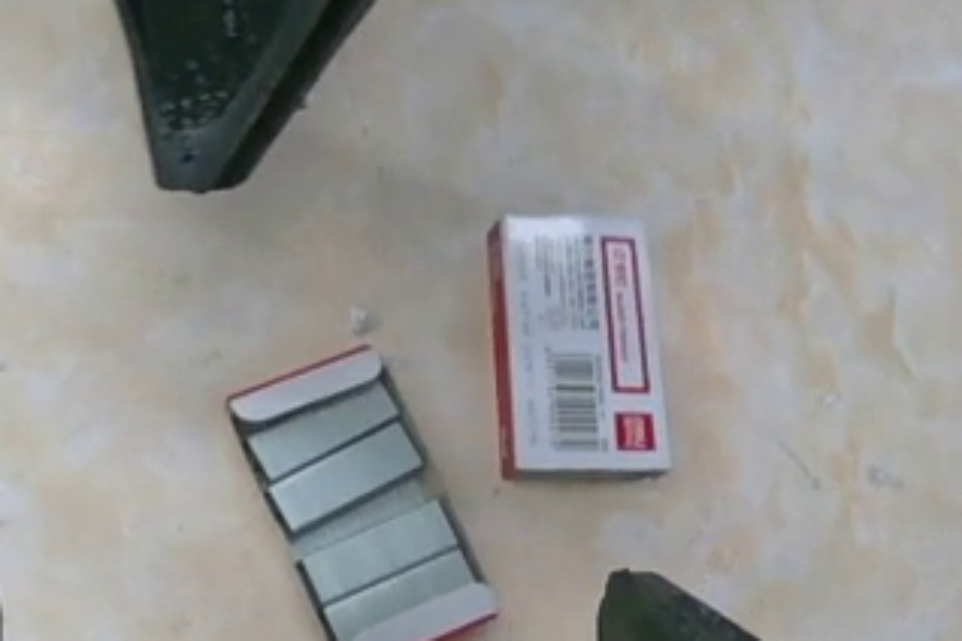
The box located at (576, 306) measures 4 centimeters across.
